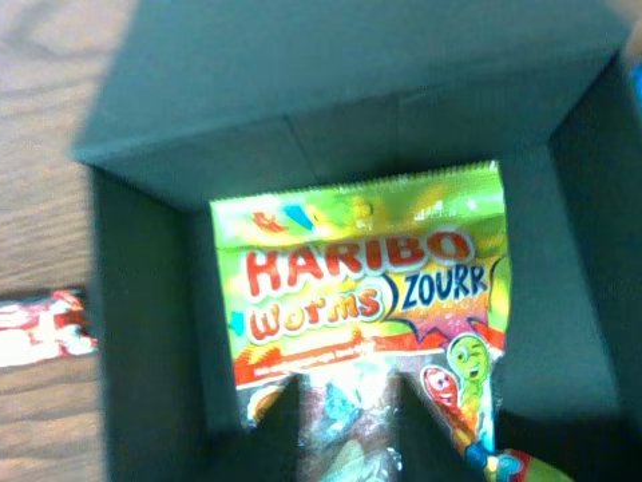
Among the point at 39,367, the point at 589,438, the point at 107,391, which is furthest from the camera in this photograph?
the point at 39,367

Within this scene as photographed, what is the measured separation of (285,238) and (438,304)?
0.073 m

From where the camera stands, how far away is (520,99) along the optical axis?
0.154 m

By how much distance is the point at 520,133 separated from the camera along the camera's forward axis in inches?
7.04

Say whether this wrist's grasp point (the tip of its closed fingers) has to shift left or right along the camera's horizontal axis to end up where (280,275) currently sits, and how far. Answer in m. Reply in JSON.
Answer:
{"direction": "left", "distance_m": 0.022}

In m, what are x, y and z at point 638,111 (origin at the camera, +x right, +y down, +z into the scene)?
(0.103, -0.042, 0.133)

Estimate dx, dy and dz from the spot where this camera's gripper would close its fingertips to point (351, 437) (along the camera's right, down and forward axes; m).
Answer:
(0.008, 0.046, 0.081)

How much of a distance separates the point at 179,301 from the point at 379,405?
9.5cm

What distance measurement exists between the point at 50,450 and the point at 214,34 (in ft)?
0.692

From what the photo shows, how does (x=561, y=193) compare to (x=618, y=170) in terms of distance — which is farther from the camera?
(x=561, y=193)

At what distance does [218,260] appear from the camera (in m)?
0.204

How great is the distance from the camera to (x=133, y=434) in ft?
0.462

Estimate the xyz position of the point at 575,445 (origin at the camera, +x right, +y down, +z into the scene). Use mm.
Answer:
(107, 86, 175)

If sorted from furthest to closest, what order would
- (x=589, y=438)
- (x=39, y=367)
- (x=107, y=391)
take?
(x=39, y=367) → (x=589, y=438) → (x=107, y=391)

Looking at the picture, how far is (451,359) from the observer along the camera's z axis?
0.568 ft

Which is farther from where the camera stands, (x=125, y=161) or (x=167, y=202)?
(x=167, y=202)

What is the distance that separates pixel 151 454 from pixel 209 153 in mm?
104

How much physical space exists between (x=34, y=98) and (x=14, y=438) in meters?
0.180

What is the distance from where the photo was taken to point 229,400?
0.638 ft

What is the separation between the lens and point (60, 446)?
0.711 ft

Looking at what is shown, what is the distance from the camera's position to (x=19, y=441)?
22.1 centimetres

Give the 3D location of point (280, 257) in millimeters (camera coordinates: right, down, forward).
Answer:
(-18, 7, 194)

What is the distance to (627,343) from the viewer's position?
0.538ft

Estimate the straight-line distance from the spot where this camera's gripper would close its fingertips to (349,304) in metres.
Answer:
0.088

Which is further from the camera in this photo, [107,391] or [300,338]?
[300,338]

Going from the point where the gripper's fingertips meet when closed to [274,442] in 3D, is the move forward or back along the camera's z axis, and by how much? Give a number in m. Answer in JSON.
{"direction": "back", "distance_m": 0.029}

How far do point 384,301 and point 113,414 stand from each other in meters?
0.104
